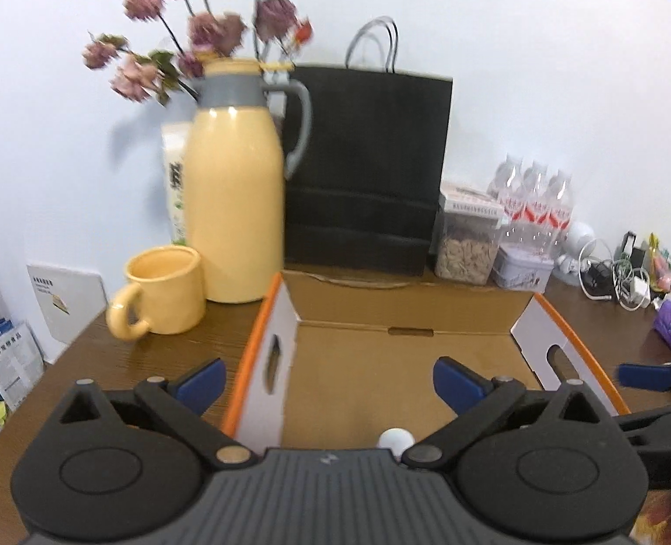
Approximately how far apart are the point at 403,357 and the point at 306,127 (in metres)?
0.295

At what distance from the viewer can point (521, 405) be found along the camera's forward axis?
0.080 meters

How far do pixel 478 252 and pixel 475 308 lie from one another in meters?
0.159

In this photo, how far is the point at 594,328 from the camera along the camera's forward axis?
42.8 centimetres

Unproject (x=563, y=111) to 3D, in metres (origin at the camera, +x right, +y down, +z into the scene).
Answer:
(0.469, -0.333, 0.488)

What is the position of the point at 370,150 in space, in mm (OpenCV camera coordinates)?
(53, -187, 474)

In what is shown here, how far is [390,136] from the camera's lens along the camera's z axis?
459 mm

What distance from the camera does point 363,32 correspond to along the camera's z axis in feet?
1.549

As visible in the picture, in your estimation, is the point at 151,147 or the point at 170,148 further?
the point at 151,147

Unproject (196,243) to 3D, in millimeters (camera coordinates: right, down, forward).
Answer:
(-176, -37, 389)

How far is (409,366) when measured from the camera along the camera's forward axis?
13.50 inches

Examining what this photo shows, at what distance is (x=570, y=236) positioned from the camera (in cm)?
55.8

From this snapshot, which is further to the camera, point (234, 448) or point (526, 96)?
point (526, 96)

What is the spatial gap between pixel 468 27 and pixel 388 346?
22.95 inches

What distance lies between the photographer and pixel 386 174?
0.485 m

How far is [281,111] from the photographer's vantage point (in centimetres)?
53.6

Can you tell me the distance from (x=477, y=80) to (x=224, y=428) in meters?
0.649

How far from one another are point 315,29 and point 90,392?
632 millimetres

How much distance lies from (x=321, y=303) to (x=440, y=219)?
0.839 ft

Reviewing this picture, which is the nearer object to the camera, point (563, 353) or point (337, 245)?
point (563, 353)

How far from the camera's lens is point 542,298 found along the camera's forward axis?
352mm

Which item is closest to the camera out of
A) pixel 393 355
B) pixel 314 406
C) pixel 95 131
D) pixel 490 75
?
pixel 314 406

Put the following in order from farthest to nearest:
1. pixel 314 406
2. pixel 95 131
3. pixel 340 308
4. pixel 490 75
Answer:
1. pixel 95 131
2. pixel 490 75
3. pixel 340 308
4. pixel 314 406
